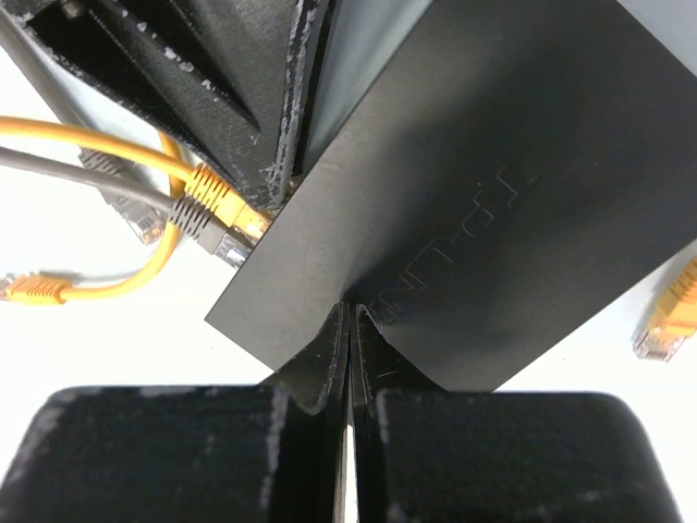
Query: the spot at (662, 234) or the spot at (198, 177) nearer to camera
Answer in a sentence.
Result: The spot at (662, 234) is closer to the camera.
Query: Let me know the depth of the spot at (205, 88). (Unit: millimetres) Answer in a sentence.
Result: It's about 106 mm away.
Query: how far is it the spot at (429, 216) to the spot at (205, 88)
(Unit: millimetres) Tell me briefly.
Result: About 72 mm apart.
